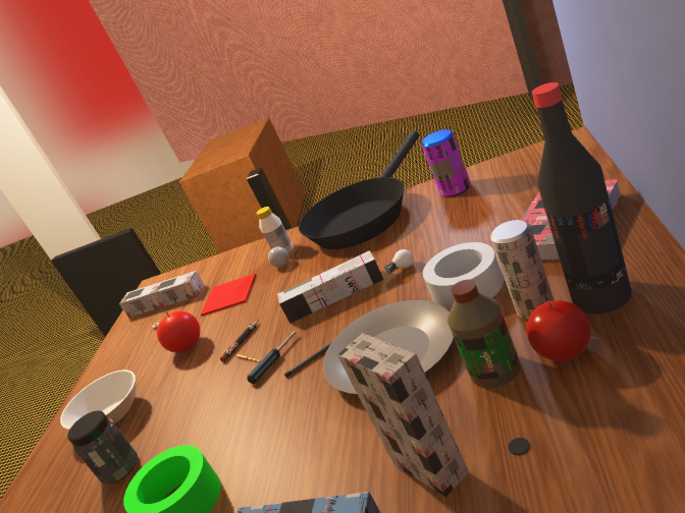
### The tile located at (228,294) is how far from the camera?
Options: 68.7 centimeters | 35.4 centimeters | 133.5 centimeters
133.5 centimeters

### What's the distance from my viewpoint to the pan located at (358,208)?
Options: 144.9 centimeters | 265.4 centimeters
144.9 centimeters

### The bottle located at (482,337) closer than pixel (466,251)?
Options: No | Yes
Yes

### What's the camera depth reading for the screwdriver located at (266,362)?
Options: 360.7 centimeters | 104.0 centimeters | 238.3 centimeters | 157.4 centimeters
104.0 centimeters

